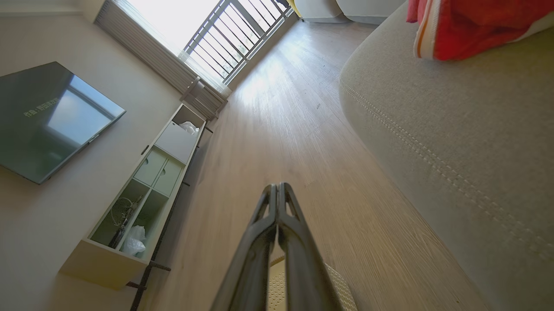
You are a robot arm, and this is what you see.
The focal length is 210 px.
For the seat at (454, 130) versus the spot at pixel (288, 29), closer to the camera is the seat at (454, 130).
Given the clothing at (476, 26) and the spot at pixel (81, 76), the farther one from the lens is the spot at pixel (81, 76).
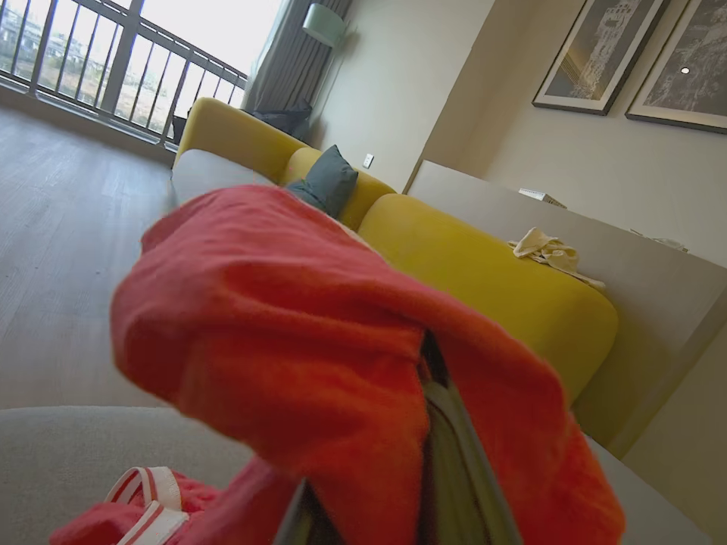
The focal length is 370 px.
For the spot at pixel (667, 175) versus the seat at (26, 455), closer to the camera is the seat at (26, 455).
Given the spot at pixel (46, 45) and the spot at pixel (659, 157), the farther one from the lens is the spot at pixel (46, 45).
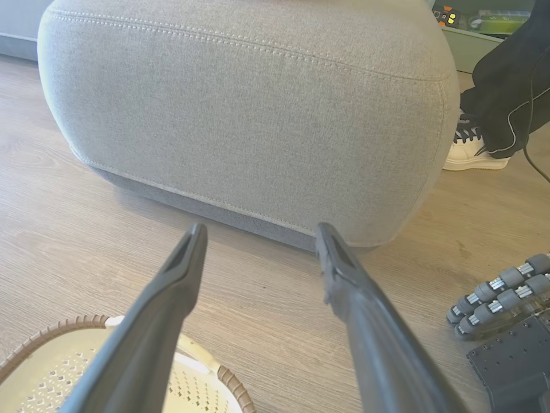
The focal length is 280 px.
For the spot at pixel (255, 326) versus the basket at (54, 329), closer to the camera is the basket at (54, 329).
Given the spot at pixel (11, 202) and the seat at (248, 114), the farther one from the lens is the spot at pixel (11, 202).
